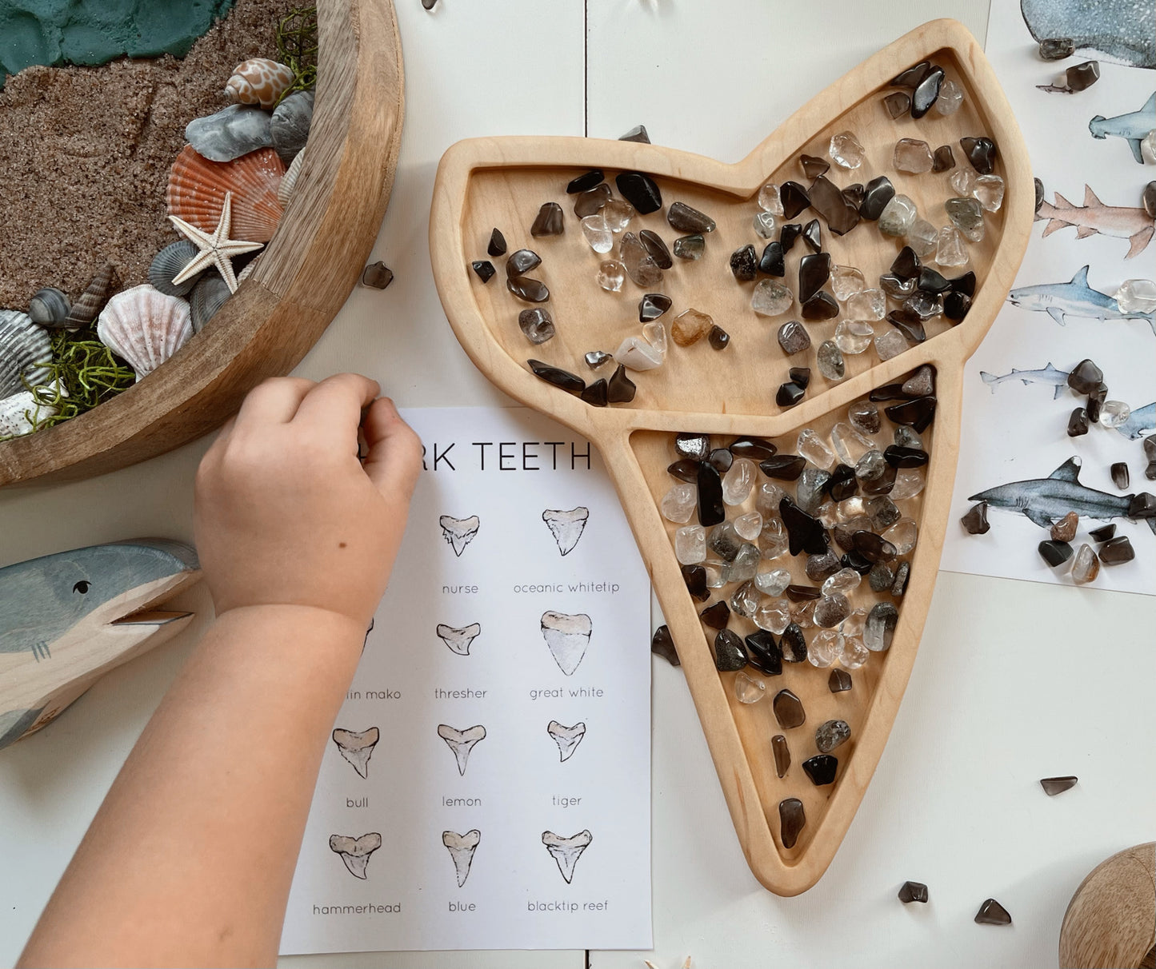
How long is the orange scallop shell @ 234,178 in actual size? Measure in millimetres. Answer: Approximately 44 millimetres
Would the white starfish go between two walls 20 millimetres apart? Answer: No
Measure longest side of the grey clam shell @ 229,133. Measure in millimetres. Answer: Approximately 33 millimetres
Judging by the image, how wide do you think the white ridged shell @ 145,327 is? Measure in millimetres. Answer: Approximately 37 millimetres
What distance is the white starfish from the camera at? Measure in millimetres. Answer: Approximately 421 millimetres
